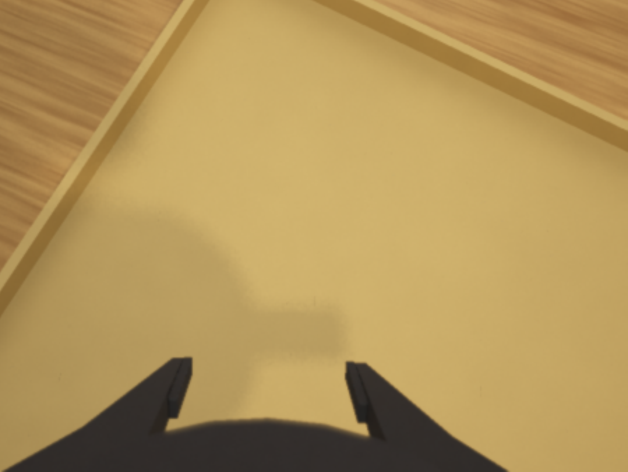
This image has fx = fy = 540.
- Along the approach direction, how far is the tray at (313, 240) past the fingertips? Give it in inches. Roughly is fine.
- 2 in.
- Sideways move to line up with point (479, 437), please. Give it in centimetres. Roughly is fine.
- 7 cm right.
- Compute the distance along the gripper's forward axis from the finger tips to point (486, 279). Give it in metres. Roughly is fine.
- 0.05 m.
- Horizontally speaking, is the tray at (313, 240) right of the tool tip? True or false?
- True.
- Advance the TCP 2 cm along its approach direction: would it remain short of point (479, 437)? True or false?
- True.
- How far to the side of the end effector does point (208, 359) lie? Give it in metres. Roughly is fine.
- 0.02 m left.
